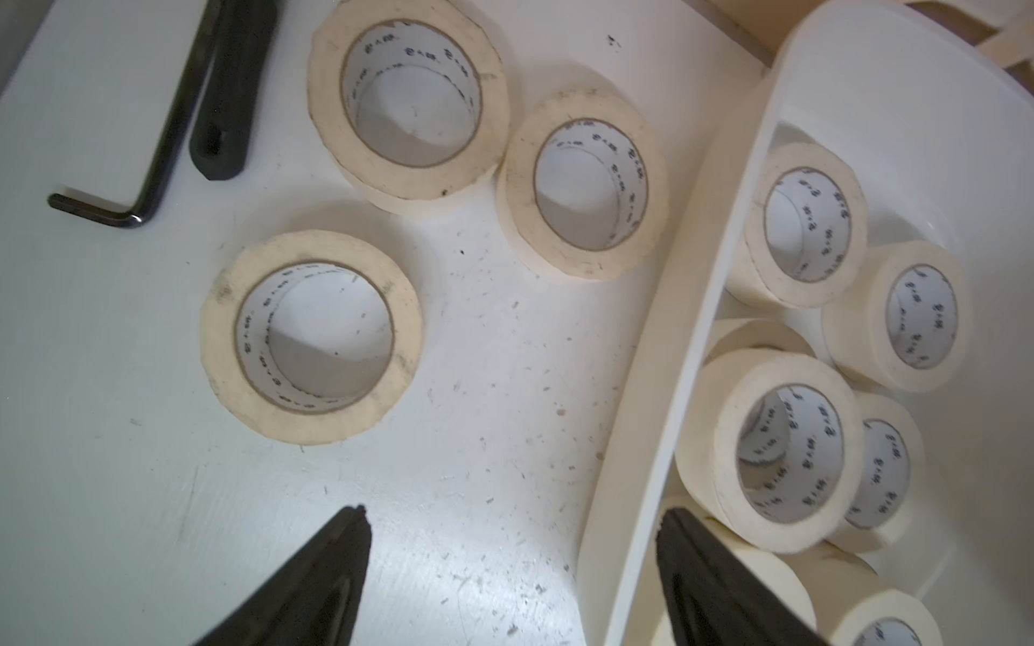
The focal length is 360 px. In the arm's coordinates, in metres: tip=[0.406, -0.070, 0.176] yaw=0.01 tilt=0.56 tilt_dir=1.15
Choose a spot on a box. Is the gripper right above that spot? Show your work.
Box: at (694, 291)
Going straight down, the gripper lands at: (456, 409)
Error right in the image ≈ 0.124 m
Error up in the image ≈ 0.070 m
Image right, in the arm's axes = (cos(yaw), sin(yaw)) = (cos(0.01), sin(0.01)) = (1.000, 0.010)
Image up, in the arm's axes = (-sin(yaw), cos(yaw)) = (-0.010, 1.000)
Move = error right * image right + error up * image up = 0.124 * (1.000, 0.010) + 0.070 * (-0.010, 1.000) = (0.123, 0.071) m
Target = tip + move = (0.406, -0.070) + (0.123, 0.071) = (0.529, 0.001) m
Length of the move = sqrt(0.123^2 + 0.071^2) = 0.142 m
Lined up (within 0.02 m)? 0.142 >= 0.02, so no
